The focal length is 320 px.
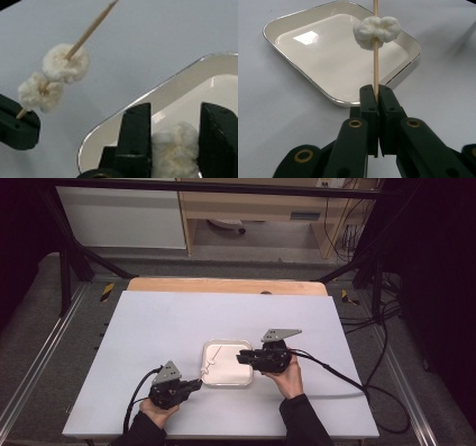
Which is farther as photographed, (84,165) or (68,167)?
(68,167)

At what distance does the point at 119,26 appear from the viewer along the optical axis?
1.194ft

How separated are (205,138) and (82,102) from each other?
0.214m

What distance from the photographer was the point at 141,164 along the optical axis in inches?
2.86

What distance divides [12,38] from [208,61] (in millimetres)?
281

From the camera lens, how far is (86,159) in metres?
0.225

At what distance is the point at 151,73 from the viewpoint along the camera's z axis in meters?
0.289

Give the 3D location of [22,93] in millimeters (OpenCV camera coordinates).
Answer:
(-54, 3, 184)

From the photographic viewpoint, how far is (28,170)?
0.841ft

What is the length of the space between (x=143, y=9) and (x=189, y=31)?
8.1cm

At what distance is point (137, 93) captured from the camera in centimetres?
27.6

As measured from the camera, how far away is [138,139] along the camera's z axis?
0.264ft

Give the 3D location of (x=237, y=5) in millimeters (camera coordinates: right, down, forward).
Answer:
(121, -86, 318)

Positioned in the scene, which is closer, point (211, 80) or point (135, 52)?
point (211, 80)

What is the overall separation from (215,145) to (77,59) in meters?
0.104

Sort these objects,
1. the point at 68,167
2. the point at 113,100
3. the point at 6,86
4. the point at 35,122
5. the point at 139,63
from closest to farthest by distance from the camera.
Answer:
the point at 35,122
the point at 68,167
the point at 113,100
the point at 139,63
the point at 6,86

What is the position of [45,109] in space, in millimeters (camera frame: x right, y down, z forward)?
(-42, 12, 188)

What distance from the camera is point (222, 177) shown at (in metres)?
0.075

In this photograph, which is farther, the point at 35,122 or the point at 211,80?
the point at 211,80

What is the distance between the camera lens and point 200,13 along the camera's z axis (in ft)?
1.078

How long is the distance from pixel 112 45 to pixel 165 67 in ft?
0.256

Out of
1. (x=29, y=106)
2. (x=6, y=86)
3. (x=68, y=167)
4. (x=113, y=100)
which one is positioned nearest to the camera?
(x=29, y=106)

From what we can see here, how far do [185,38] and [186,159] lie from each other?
0.774 feet
